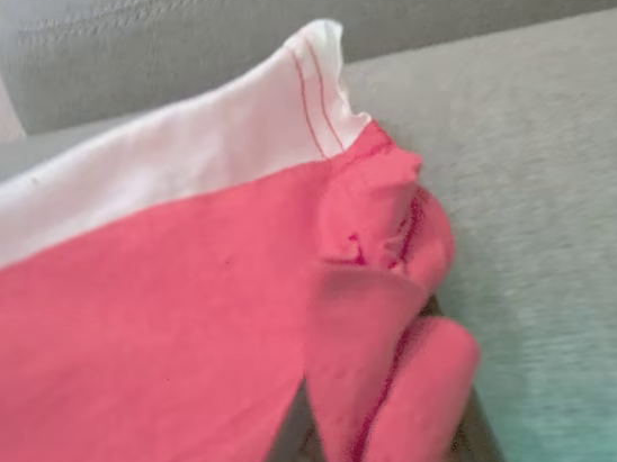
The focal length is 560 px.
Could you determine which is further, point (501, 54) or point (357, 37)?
point (357, 37)

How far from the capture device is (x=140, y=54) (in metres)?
0.33

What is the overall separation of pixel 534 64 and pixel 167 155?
0.11 meters

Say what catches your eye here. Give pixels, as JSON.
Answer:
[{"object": "red cloth", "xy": [52, 343]}]

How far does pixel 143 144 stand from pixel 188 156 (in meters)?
0.01

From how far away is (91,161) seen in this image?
0.14 meters

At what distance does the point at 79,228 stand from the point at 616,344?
0.12m

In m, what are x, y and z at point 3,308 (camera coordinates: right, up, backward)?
(-0.069, -0.018, -0.134)

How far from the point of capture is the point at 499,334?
4.09 inches

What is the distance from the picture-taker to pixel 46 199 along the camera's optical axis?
0.14 metres

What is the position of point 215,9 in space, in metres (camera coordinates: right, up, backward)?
(-0.049, 0.119, -0.311)

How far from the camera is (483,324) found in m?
0.11

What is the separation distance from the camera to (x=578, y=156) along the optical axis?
0.13 m

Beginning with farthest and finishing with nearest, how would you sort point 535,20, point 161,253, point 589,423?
point 535,20 > point 161,253 > point 589,423

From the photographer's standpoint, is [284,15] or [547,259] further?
[284,15]

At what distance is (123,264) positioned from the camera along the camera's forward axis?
132mm

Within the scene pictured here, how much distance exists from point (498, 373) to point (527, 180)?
0.165 feet

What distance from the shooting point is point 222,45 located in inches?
12.52
